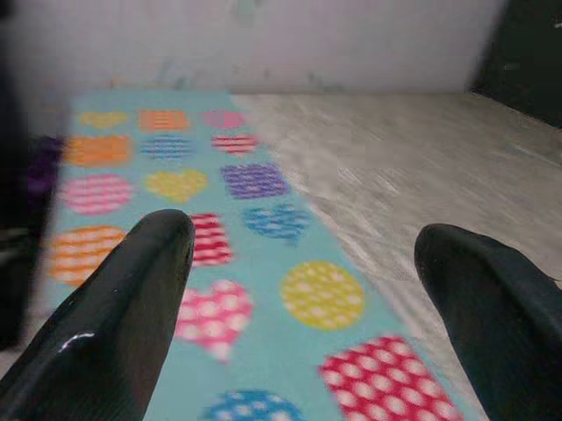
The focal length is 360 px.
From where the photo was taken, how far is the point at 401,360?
0.479 m

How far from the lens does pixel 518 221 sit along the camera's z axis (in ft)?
2.643

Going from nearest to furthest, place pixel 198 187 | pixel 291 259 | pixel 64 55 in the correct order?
pixel 291 259 < pixel 198 187 < pixel 64 55

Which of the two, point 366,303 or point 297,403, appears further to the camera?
point 366,303

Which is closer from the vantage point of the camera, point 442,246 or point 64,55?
point 442,246

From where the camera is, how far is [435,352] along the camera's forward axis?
19.68 inches

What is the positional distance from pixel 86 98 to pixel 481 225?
3.531 feet

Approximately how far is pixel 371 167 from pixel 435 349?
52.6cm

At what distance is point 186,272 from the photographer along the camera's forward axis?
9.8cm

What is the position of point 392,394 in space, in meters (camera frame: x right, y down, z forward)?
(0.132, 0.228, 0.439)

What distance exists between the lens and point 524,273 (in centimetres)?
6.9

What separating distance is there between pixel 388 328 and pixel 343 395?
13.1 cm

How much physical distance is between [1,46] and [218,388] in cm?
106.8

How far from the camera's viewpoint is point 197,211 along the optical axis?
0.686 m

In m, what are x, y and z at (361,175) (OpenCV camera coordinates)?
(0.188, -0.084, 0.890)

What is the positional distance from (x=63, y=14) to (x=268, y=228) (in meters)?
0.851

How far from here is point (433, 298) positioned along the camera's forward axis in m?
0.097

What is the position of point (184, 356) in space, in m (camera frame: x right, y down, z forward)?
(-0.127, 0.185, 0.448)

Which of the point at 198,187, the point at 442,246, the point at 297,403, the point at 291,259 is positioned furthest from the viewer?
the point at 198,187

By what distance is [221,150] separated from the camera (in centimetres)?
89.6

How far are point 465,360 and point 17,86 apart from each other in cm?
128.4

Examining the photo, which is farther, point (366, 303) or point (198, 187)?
point (198, 187)

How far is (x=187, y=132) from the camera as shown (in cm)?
94.5
